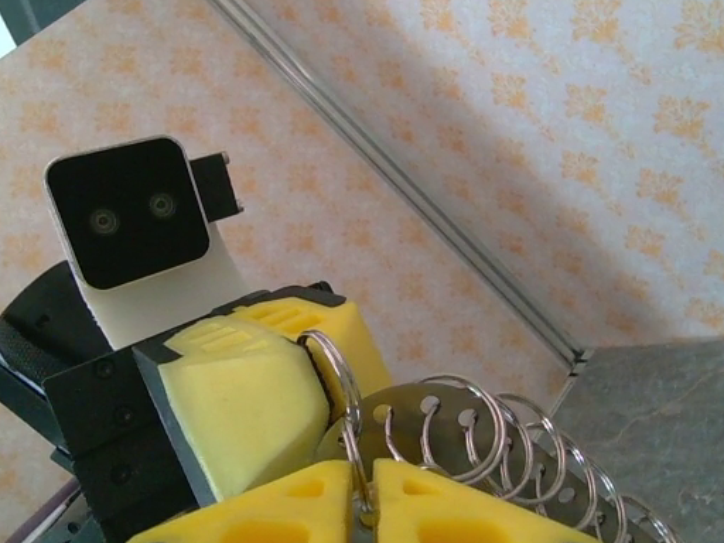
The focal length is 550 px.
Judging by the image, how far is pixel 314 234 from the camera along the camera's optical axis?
0.86 m

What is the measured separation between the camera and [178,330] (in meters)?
0.16

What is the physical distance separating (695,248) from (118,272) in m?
0.64

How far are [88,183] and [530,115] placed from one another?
1.901ft

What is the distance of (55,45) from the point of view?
784mm

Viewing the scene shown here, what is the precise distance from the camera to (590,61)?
54.6cm

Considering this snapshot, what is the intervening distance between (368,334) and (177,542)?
0.257 feet

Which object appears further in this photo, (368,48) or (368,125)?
(368,125)

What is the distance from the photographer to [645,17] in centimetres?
48.0

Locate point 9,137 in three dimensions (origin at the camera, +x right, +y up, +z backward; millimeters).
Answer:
(-479, 181, -746)

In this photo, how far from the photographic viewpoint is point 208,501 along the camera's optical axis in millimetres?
127

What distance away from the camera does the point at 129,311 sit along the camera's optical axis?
179 millimetres

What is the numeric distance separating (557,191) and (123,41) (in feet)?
2.16

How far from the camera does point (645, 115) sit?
0.55m

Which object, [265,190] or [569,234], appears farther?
[265,190]

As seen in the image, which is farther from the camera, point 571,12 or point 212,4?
point 212,4

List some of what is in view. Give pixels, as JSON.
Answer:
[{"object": "keyring", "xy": [347, 392]}]

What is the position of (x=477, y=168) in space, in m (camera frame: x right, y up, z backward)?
(0.164, 0.146, -0.786)
